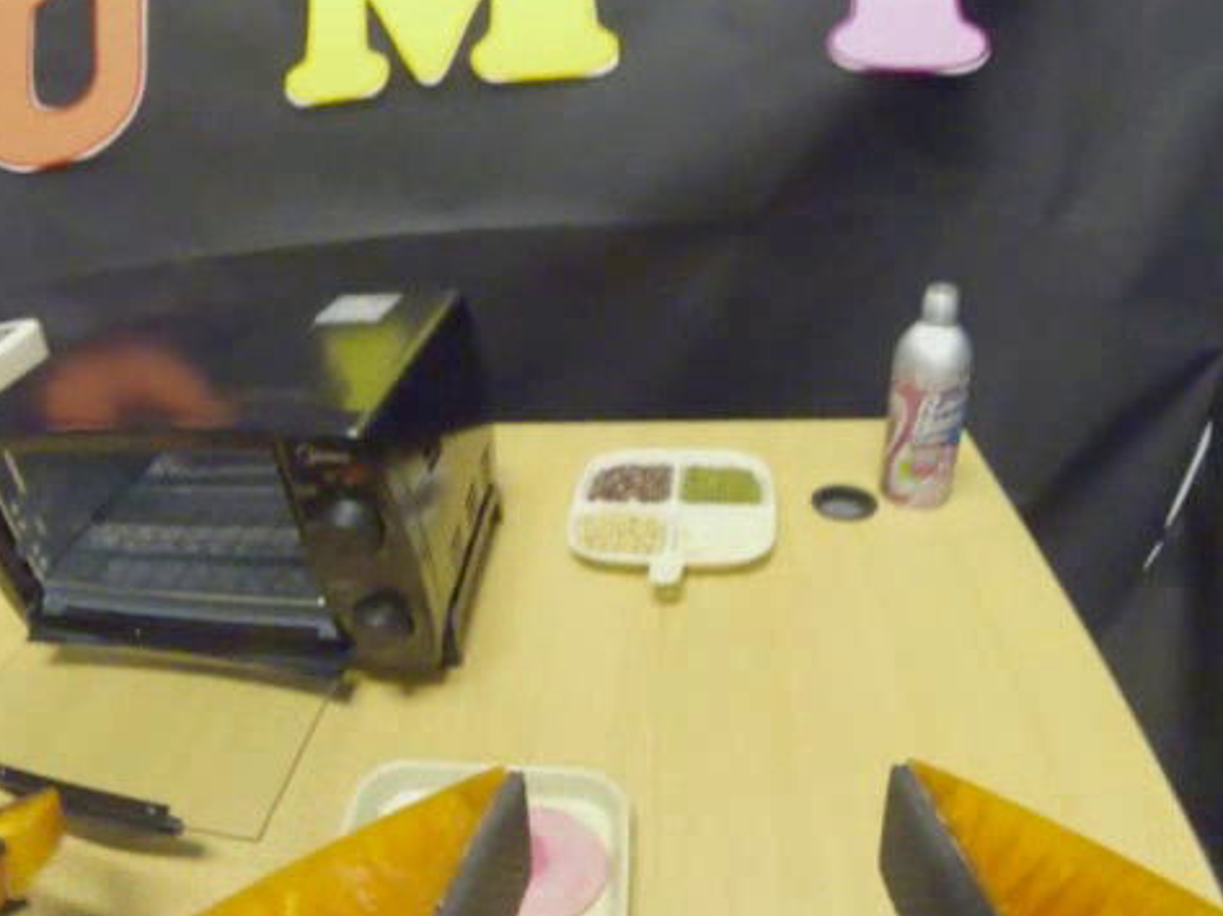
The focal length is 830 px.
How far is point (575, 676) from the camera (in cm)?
48.6
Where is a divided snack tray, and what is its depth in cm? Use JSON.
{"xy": [670, 503], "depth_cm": 64.3}
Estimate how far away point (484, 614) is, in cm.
54.1
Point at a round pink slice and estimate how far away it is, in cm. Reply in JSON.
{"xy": [567, 852], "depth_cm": 36.6}
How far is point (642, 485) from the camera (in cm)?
66.6
